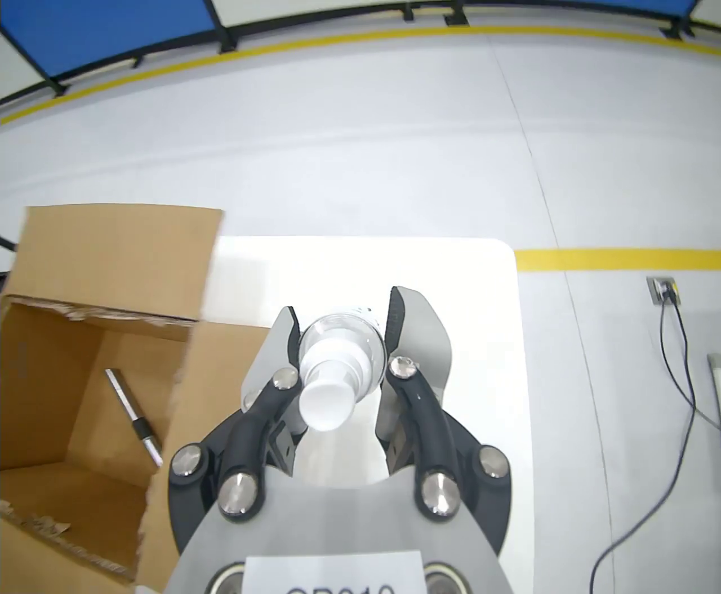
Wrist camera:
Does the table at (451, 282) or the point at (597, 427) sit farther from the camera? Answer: The point at (597, 427).
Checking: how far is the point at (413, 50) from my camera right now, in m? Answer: Roughly 1.583m.
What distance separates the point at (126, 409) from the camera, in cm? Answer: Roughly 39.2cm.
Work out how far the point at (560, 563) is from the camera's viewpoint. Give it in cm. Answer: Roughly 67.8cm.
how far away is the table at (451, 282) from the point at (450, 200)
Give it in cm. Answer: Roughly 92.9cm.
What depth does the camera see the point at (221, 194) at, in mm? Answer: Roughly 1343mm.
